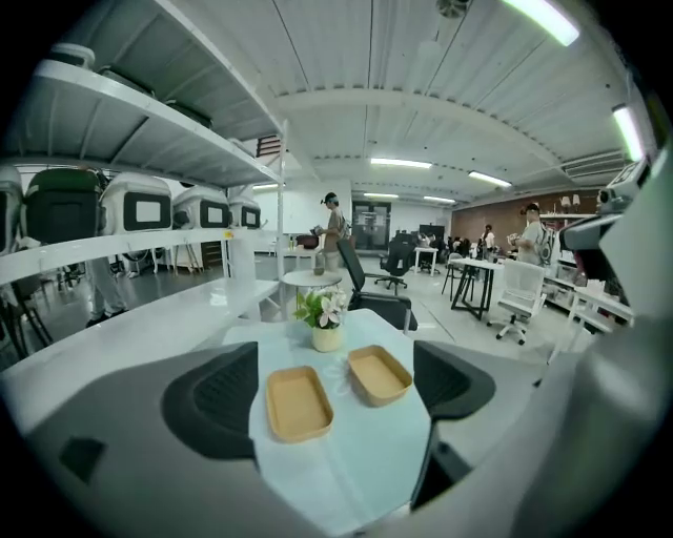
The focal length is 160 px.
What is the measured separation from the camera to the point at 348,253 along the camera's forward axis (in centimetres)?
111.8

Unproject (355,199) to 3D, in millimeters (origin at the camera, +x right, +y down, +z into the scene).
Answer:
(625, -2245, 4916)

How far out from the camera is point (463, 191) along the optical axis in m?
4.37

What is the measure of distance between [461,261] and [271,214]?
502.2 centimetres

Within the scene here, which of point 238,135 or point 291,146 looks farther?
point 291,146

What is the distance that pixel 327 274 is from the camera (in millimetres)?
1377

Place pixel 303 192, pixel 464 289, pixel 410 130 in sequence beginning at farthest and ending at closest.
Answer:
pixel 303 192, pixel 464 289, pixel 410 130

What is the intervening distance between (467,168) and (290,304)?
488.6 cm

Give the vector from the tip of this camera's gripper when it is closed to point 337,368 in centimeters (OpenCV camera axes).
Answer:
(-0.7, 22.3, 28.0)

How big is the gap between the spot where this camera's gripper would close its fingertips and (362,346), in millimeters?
434

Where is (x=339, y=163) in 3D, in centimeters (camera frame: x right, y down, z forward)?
(5.5, -250.1, 338.9)

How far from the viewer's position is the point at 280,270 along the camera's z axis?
1.26 metres

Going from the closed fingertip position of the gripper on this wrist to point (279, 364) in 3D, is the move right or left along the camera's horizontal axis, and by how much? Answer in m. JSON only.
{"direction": "left", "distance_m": 0.169}

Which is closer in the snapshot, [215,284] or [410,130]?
[215,284]

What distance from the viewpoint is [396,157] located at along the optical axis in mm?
3038

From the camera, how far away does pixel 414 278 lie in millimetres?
3706

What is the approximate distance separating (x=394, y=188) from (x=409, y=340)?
5404 mm

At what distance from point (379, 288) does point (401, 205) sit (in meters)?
3.46

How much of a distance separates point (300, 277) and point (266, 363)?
0.88 metres

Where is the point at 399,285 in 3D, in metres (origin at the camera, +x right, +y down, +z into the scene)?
(1.329, 0.381, 3.238)

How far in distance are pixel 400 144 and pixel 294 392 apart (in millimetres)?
3739

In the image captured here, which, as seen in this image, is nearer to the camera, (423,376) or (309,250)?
(423,376)

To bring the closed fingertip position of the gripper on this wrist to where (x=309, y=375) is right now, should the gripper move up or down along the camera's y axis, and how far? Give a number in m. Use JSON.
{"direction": "down", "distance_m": 0.213}

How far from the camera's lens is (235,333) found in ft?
1.61

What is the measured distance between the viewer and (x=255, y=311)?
1556mm

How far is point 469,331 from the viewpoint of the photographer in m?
1.48

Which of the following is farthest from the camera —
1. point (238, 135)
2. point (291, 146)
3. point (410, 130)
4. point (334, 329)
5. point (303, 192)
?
point (303, 192)
